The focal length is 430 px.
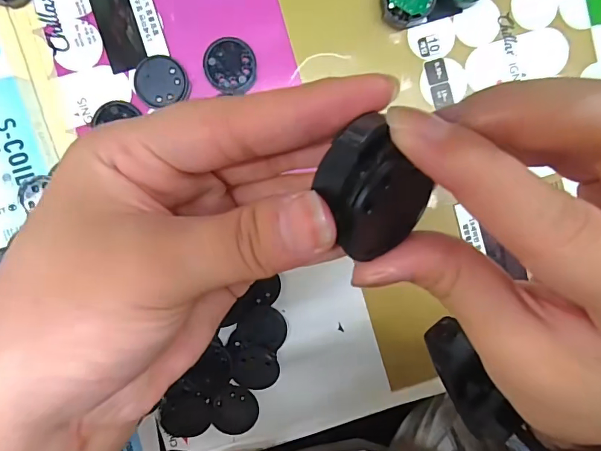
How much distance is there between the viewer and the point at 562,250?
0.268 ft

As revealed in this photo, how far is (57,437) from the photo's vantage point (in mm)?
108

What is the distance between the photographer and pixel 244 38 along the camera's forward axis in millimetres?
247

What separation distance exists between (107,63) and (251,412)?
0.221 meters

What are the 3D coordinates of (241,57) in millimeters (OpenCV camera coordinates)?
(-34, -95, 246)

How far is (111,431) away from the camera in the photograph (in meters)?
0.121

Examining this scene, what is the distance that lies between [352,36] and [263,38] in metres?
0.051

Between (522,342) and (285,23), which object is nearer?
(522,342)

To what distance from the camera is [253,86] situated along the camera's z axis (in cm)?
24.9

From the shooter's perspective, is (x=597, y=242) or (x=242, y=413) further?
(x=242, y=413)

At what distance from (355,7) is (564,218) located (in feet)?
0.689

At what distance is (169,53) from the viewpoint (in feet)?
0.809

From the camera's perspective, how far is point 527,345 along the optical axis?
0.104m

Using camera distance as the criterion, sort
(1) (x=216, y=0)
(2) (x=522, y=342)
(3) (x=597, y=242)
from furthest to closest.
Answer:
(1) (x=216, y=0)
(2) (x=522, y=342)
(3) (x=597, y=242)

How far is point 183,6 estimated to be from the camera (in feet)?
0.804

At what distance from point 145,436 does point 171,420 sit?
0.019 m

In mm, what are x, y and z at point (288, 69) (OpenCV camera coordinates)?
(-7, -89, 250)

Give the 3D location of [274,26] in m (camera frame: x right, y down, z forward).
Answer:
(-0.015, -0.113, 0.249)

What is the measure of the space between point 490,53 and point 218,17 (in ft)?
0.524

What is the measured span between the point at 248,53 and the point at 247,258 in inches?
7.26

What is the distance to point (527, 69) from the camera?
25.7 centimetres

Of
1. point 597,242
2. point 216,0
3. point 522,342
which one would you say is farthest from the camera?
point 216,0

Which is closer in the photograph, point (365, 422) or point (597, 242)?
point (597, 242)
